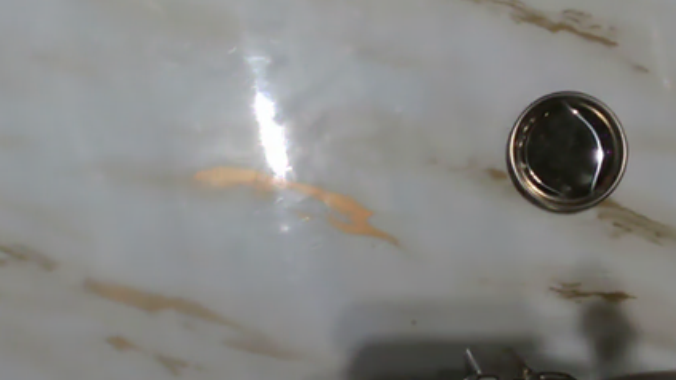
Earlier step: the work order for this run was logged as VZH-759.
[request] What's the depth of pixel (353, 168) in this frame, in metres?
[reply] 0.371
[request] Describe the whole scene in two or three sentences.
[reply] A pale, marble-patterned surface with brownish streaks fills the view, with a bright glare of light on it. A round, shiny metallic object with a dark middle sits toward the right. A dark shadow and the tips of some metal parts show along the bottom edge.
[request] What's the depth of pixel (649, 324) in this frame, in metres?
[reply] 0.371
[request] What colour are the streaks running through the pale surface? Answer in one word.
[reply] Brown
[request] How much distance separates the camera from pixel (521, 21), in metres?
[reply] 0.379
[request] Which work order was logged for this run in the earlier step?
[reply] The work order logged was VZH-759.
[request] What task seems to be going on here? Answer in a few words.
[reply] Possibly reaching for a round object
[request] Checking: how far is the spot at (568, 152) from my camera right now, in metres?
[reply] 0.370
